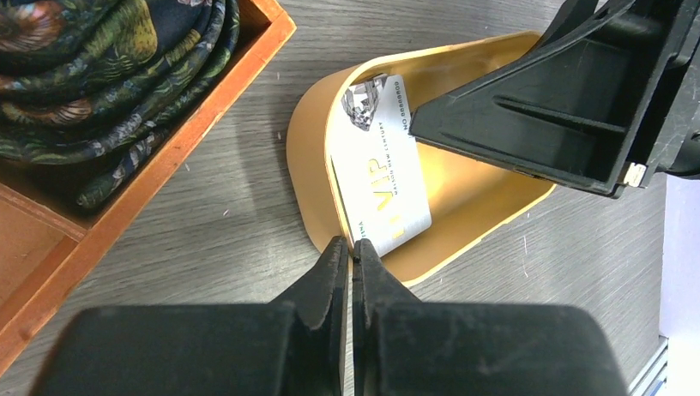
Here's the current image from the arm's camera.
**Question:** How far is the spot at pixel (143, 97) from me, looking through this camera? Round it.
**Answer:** Approximately 10 cm

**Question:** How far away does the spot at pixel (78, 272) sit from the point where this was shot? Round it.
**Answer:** Approximately 9 cm

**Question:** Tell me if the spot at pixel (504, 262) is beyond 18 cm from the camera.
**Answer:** Yes

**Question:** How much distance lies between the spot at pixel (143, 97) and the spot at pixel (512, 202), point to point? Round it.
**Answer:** Approximately 20 cm

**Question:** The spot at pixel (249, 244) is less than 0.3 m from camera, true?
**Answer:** Yes

